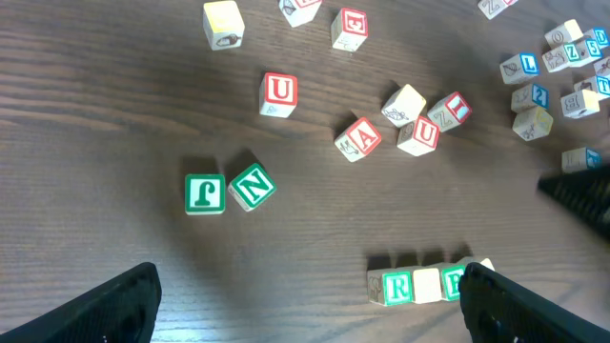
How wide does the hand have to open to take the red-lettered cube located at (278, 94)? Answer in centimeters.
Looks like 4 cm.

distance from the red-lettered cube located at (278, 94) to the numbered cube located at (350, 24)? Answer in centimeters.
About 12 cm apart.

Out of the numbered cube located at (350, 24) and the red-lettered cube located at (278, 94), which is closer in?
the red-lettered cube

